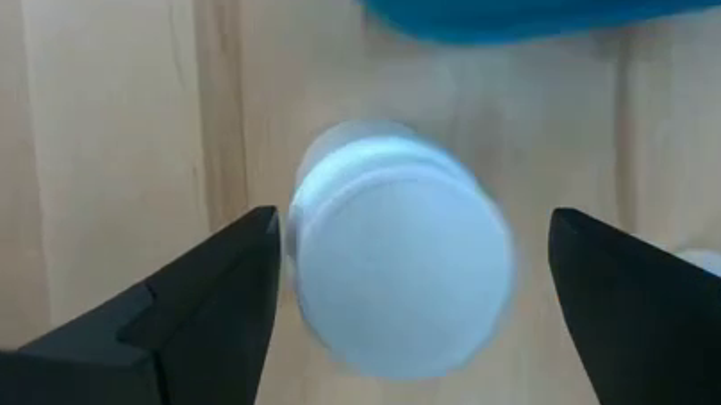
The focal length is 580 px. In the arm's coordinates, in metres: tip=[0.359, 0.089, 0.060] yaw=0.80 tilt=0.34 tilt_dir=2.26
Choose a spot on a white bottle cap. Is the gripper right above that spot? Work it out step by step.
White bottle cap: pixel (398, 236)
Where the gripper would land: (418, 233)
Gap right in the picture ~ -0.006 m
Gap up in the picture ~ 0.003 m
Picture right, in the arm's axes = (cos(yaw), sin(yaw)) = (cos(0.80), sin(0.80)) = (0.697, 0.717)
Picture up, in the arm's axes = (-sin(yaw), cos(yaw)) = (-0.717, 0.697)
Move = gap right * picture right + gap up * picture up = -0.006 * (0.697, 0.717) + 0.003 * (-0.717, 0.697) = (-0.006, -0.002) m
New position = tip + move = (0.359, 0.089) + (-0.006, -0.002) = (0.353, 0.087) m
Distance to move = sqrt((-0.006)**2 + (-0.002)**2) = 0.006 m
Lined up (within 0.02 m)? 0.006 < 0.02, so yes
